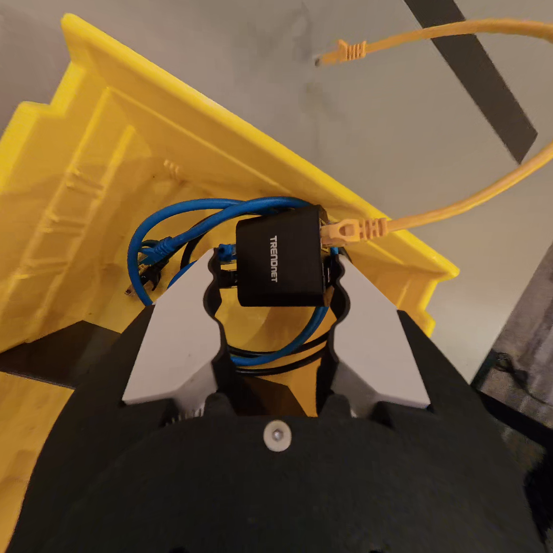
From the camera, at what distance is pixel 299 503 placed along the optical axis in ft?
0.134

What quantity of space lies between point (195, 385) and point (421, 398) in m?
0.061

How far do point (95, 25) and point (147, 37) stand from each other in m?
0.032

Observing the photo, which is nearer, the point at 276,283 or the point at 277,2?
the point at 276,283

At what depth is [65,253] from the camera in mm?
133

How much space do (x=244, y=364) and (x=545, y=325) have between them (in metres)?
2.081

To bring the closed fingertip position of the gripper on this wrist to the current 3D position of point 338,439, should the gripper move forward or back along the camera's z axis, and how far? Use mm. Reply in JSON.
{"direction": "back", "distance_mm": 103}

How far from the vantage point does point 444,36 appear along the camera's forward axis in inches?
9.31

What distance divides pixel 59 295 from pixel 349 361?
17.6 centimetres

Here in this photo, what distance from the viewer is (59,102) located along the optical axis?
0.307 ft

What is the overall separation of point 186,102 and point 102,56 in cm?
3.4

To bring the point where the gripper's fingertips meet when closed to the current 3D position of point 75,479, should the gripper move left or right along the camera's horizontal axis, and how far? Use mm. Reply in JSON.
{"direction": "left", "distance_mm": 40}

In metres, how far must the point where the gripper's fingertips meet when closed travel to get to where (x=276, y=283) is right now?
0.033

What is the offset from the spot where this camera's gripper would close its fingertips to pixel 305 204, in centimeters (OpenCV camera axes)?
(1.6, -2.6, -2.1)

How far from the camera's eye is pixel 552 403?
4.986ft

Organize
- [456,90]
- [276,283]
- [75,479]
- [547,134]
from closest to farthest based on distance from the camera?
[75,479] → [276,283] → [456,90] → [547,134]

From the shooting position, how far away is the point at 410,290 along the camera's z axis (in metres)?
0.158

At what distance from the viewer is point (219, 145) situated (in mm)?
118

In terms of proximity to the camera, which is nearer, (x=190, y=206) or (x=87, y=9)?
(x=190, y=206)

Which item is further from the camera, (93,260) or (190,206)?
(93,260)

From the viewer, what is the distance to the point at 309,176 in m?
0.111

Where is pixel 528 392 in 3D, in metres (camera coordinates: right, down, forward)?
(1.548, 0.715, 1.428)

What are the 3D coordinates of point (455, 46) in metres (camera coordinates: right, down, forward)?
(0.186, -0.239, 0.241)

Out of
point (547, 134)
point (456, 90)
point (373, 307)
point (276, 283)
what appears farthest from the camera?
point (547, 134)

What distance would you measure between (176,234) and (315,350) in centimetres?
15.9

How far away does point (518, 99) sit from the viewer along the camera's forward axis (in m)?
0.270

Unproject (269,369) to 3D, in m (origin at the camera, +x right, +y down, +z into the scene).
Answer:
(-0.006, 0.077, 0.191)
